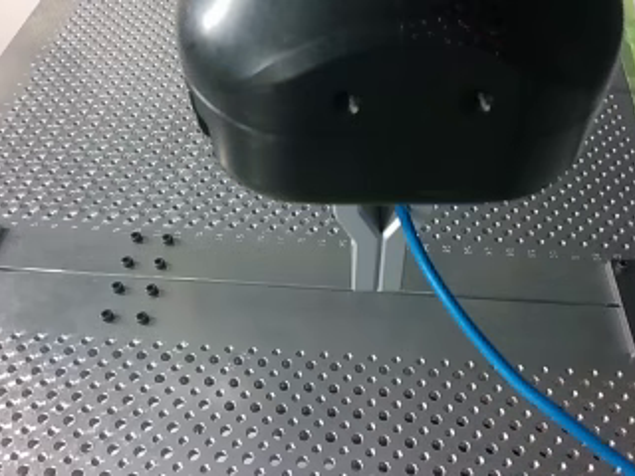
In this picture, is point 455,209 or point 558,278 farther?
point 455,209

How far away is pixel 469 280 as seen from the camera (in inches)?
21.58

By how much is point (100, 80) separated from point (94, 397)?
43.2cm

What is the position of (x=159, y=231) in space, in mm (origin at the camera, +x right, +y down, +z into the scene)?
(-153, -7, 588)

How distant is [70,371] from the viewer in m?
0.489

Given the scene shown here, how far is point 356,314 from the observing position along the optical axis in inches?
20.64

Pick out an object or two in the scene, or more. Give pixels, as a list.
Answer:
- cable (479, 348)

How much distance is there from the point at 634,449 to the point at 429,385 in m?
0.156

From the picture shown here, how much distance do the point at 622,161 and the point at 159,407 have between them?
535mm

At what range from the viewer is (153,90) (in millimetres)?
740

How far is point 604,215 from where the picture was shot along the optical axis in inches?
23.67

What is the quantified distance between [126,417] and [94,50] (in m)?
0.525

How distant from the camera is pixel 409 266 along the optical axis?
22.00 inches

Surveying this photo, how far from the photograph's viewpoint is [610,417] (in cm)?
45.9

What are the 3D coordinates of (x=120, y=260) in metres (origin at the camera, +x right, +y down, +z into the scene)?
(-0.183, 0.021, 0.565)

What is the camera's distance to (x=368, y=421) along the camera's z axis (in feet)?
1.504

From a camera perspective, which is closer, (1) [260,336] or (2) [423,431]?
(2) [423,431]

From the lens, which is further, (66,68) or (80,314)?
(66,68)
